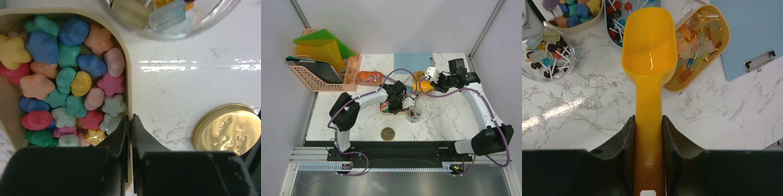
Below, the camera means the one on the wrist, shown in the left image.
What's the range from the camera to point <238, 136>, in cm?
around 19.5 centimetres
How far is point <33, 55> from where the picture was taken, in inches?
around 4.5 inches
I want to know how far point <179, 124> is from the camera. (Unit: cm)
around 19.3 centimetres
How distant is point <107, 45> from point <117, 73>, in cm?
around 2.3 centimetres
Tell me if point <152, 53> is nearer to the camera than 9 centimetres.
no
